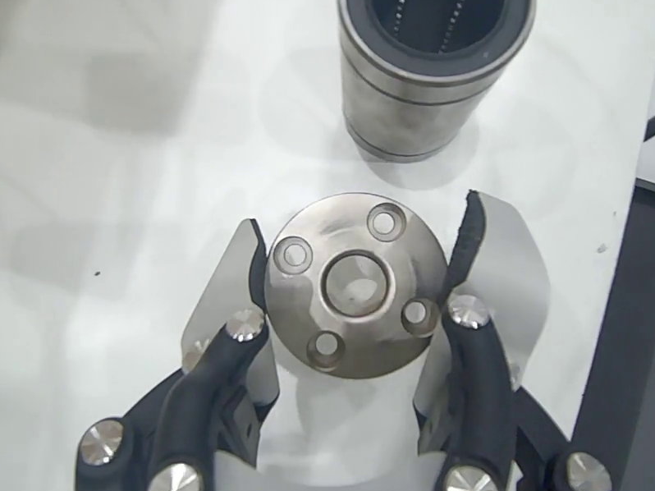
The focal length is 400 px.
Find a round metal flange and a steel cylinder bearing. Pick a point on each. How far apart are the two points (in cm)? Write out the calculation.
Round metal flange: pixel (354, 286), depth ≈ 12.4 cm
Steel cylinder bearing: pixel (434, 29), depth ≈ 13.6 cm
Offset across the image ≈ 9.3 cm
Depth offset = 13.6 − 12.4 = 1.2 cm
Straight-line distance = √(offset across the image² + depth offset²) = √(9.3² + 1.2²) = 9.4 cm
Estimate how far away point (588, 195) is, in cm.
15.8
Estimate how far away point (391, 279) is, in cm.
12.0
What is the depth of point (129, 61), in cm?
17.5
